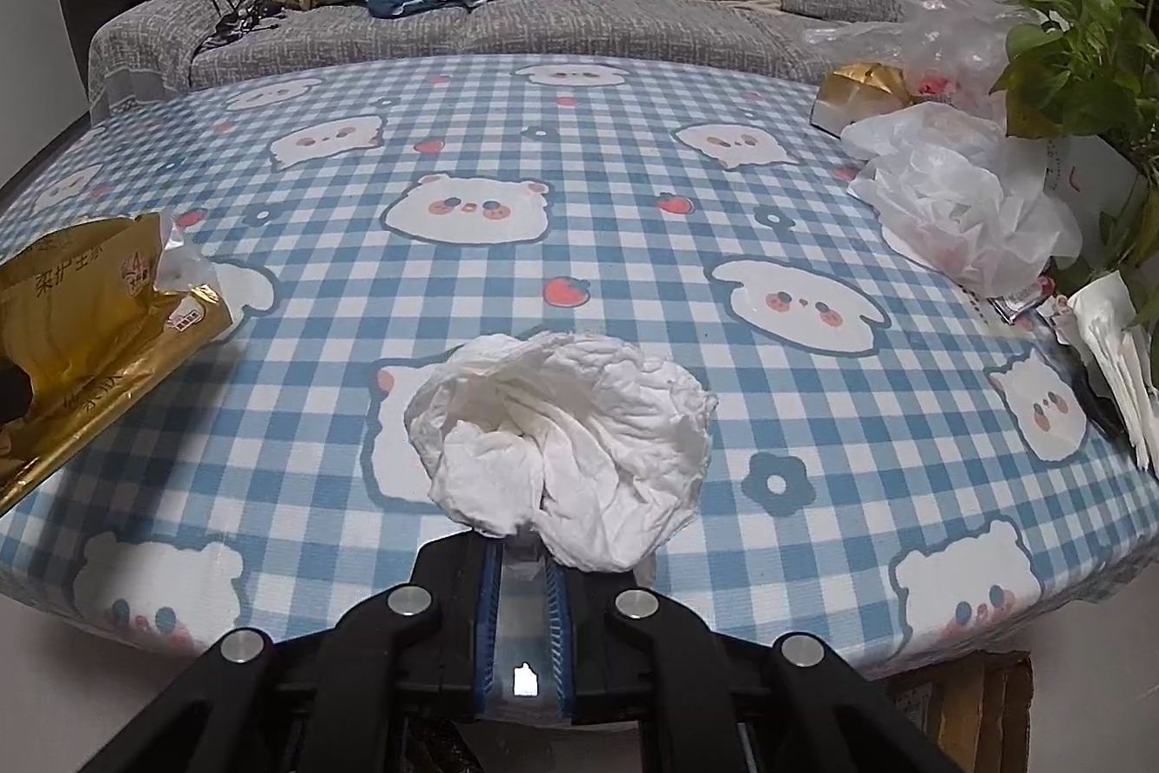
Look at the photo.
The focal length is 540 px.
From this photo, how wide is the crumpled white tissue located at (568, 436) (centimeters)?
The crumpled white tissue located at (568, 436): about 4.1 cm.

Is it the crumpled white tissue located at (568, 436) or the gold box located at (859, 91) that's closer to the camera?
The crumpled white tissue, I think.

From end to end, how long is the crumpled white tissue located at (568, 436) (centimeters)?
Roughly 6.0 cm.

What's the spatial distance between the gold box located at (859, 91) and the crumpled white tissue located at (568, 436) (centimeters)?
roughly 49.1 cm

